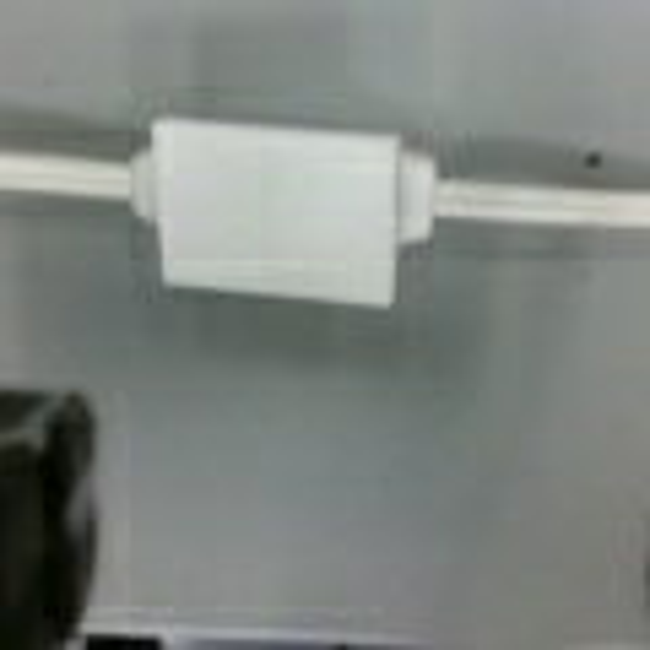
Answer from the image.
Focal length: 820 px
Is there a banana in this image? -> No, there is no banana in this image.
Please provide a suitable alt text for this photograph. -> A white rectangular block with a pale cord extending from each side, seen against a grey surface.
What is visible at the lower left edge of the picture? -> It is a dark, glossy object that is probably part of the gripper.
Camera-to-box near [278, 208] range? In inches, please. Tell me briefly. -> The box near [278, 208] appears at a camera distance of 5.7in.
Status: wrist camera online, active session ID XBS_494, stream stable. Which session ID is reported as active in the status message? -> The active session ID is XBS_494.
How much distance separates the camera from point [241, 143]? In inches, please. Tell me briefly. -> The z-distance from the camera to point [241, 143] is 5.5in.
